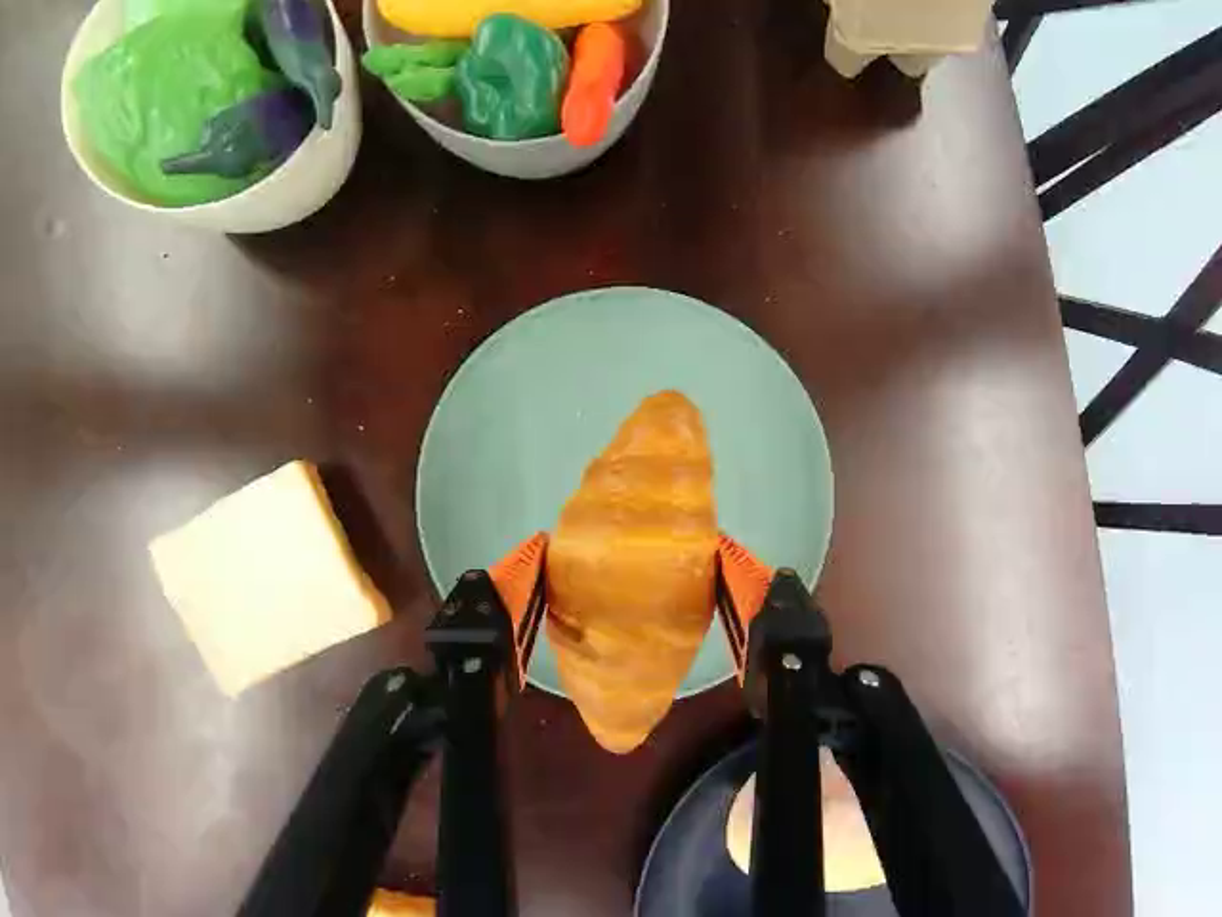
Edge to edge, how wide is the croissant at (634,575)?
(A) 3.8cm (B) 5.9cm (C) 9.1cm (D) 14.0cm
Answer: B
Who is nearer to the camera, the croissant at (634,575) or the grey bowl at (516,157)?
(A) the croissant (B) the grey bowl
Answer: A
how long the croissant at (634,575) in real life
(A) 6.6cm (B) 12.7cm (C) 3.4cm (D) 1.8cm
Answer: B
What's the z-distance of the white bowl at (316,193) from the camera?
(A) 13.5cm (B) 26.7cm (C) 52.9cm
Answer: B
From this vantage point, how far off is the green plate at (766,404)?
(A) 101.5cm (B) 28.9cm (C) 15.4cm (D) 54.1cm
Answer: B
